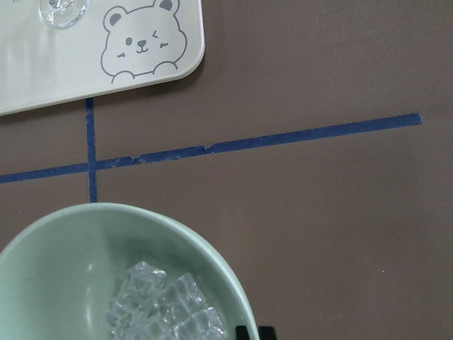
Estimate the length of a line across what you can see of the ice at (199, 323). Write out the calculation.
Real size ≈ 2.3 cm
Opposite edges: (181, 323), (221, 323)
Size in the image = 221 - 181 = 40 px
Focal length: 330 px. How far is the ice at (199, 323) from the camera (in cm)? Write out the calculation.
Depth = focal length × real size / size in the image = 330 × 2.3 / 40 = 19.0 cm
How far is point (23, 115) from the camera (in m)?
0.393
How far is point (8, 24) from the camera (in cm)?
41.3
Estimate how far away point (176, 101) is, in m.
0.341
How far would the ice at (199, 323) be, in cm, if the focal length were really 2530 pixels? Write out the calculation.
Depth = focal length × real size / size in the image = 2530 × 2.3 / 40 = 145.5 cm
